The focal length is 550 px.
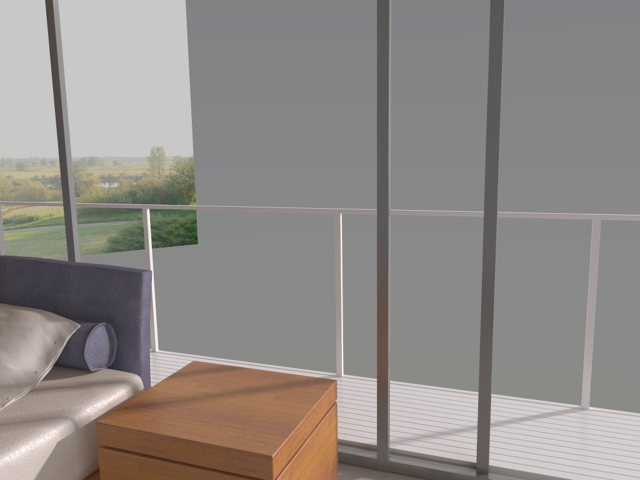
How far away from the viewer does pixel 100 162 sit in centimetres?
2096

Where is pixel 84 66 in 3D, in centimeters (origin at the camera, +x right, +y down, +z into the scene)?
(-863, -634, 2027)

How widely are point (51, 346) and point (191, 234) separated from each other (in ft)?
70.3

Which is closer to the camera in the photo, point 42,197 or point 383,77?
point 383,77

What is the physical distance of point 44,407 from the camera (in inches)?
73.4

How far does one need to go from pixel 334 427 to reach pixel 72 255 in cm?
174

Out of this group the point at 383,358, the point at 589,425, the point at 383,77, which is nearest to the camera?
the point at 383,77

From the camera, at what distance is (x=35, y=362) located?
207cm

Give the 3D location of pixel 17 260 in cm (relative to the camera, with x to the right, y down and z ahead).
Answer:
(-135, 9, 248)

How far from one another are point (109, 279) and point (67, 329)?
0.26 meters

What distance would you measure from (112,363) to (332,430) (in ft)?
3.15

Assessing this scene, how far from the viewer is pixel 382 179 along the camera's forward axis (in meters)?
2.26

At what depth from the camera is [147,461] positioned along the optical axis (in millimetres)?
1722

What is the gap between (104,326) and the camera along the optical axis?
2217 millimetres

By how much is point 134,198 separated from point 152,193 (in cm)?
70

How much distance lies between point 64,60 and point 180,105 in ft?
14.4

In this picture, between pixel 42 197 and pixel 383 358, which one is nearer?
pixel 383 358

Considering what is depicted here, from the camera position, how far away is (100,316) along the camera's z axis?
231 centimetres

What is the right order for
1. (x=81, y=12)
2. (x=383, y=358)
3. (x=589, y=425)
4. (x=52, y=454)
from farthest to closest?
(x=81, y=12), (x=589, y=425), (x=383, y=358), (x=52, y=454)

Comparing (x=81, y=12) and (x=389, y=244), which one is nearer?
(x=389, y=244)

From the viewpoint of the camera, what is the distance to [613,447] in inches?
97.9

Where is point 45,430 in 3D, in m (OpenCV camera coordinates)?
(-0.86, 0.60, 1.73)

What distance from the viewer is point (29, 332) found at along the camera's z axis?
2.12 m
